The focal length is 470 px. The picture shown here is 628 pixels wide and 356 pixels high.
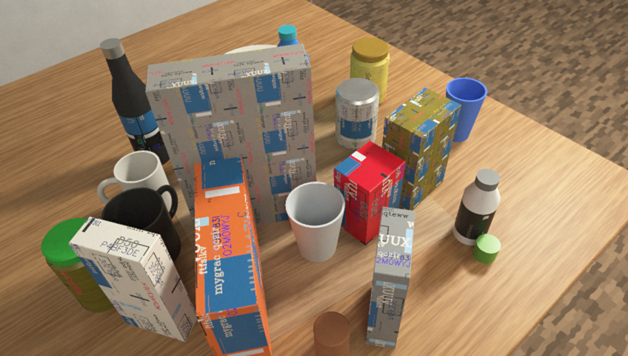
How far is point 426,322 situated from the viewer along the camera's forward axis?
2.030ft

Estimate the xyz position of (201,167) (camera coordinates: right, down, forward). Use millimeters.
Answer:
(-146, -14, 607)

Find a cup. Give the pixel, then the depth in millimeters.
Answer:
[315, 211], 695 millimeters

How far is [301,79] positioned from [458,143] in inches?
16.04

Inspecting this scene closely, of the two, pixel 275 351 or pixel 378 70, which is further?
pixel 378 70

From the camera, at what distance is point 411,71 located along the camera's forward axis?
100.6 cm

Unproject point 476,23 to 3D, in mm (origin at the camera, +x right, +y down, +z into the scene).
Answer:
(893, -848, 2573)

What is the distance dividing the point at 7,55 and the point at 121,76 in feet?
1.569

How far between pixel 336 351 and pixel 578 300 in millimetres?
1197

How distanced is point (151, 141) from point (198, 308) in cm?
41.0

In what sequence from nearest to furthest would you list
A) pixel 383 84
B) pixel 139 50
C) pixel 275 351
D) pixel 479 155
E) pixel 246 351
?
pixel 246 351 → pixel 275 351 → pixel 479 155 → pixel 383 84 → pixel 139 50

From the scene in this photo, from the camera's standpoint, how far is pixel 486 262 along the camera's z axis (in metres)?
0.674

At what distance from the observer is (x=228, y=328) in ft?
1.624

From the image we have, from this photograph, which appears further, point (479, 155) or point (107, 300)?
point (479, 155)

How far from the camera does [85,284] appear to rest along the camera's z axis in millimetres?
589

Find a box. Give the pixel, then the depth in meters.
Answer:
(228, 262), 0.506 meters

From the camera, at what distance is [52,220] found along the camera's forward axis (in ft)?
2.499

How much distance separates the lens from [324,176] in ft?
2.642

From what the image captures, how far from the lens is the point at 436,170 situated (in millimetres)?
732
